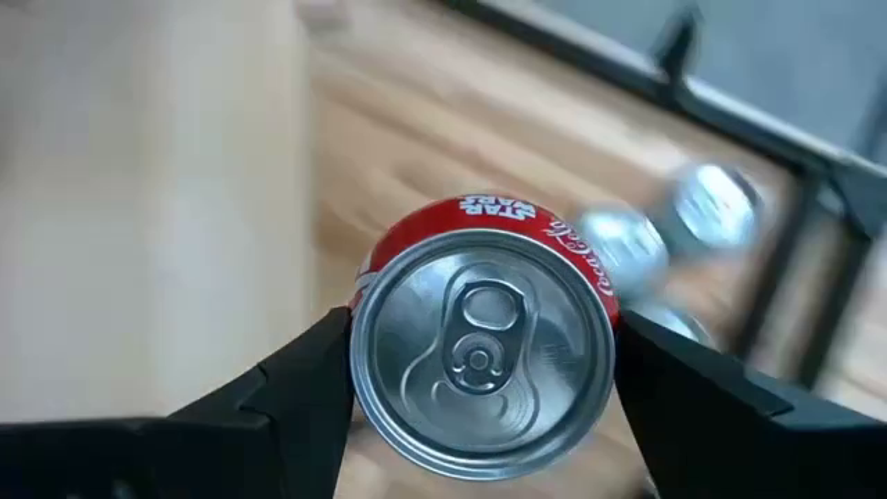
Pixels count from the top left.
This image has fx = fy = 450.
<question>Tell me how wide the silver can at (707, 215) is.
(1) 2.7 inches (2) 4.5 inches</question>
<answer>(1)</answer>
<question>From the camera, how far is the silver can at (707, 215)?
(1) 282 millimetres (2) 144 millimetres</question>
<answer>(1)</answer>
